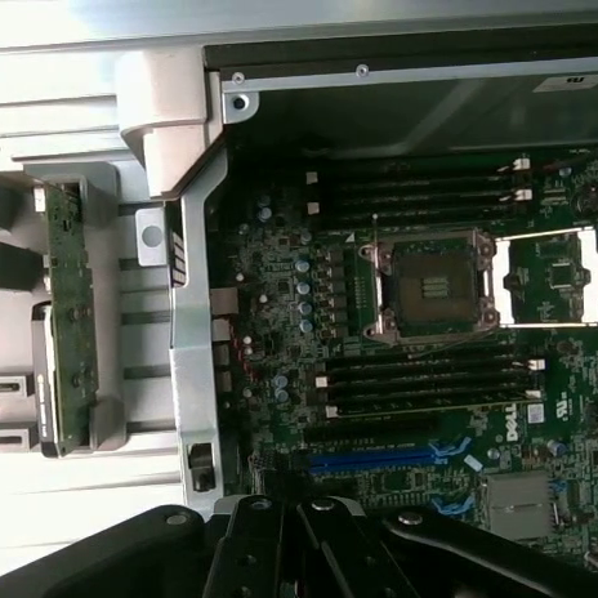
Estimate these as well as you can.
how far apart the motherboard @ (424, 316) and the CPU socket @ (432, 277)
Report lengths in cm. The distance is about 2.7 cm.
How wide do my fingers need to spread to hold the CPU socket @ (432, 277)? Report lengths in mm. 82 mm
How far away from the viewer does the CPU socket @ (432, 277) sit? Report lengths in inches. 13.9 in or so.
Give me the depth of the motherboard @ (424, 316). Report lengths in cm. Depth: 35.2 cm.
